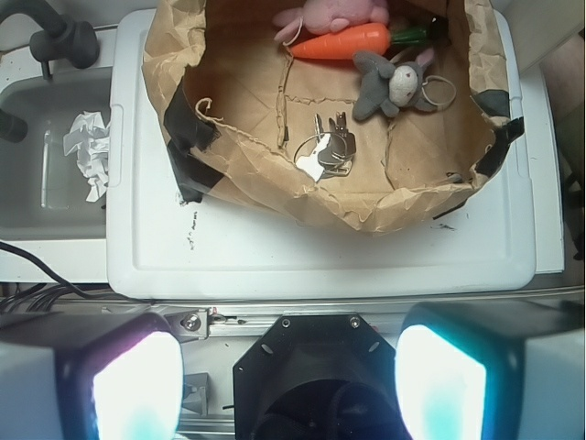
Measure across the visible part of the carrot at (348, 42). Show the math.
Physical size ≈ 12.2 cm
Edges: (291, 51), (426, 31)
Size in pixels = √((426 - 291)² + (51 - 31)²) = 136 px
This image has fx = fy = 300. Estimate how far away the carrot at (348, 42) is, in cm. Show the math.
Depth = focal length × physical size / size in pixels = 300 × 12.2 / 136 = 26.9 cm
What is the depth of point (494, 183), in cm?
28.4
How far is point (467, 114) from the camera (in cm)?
27.0
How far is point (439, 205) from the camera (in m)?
0.174
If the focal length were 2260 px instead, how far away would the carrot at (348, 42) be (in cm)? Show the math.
Depth = focal length × physical size / size in pixels = 2260 × 12.2 / 136 = 202.7 cm
